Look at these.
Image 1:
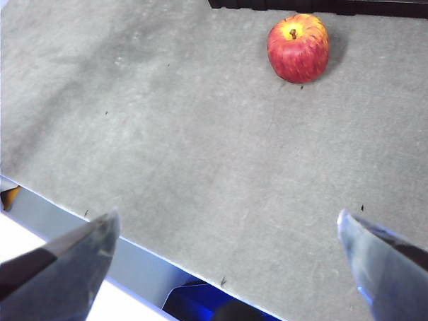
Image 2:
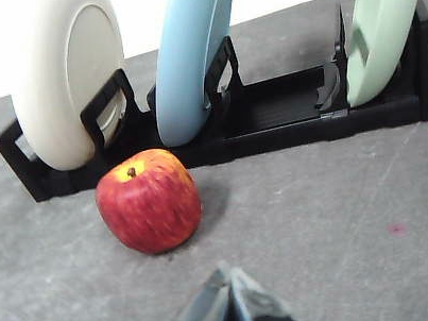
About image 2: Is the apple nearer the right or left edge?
left
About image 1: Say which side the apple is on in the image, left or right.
right
